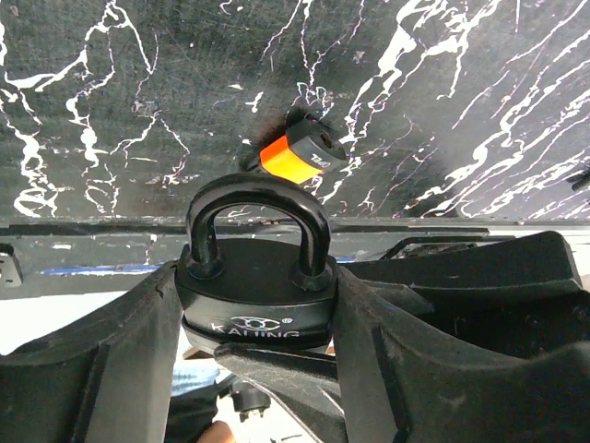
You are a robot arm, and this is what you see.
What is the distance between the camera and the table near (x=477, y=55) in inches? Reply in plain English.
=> 9.9 in or so.
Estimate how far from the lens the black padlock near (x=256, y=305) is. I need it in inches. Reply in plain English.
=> Estimated at 4.7 in.
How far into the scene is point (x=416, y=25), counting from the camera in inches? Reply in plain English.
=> Depth: 8.6 in.
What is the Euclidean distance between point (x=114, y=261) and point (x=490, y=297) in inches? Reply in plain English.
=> Looks like 13.0 in.
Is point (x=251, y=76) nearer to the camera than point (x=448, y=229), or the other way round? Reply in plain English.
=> Point (x=251, y=76) is closer.
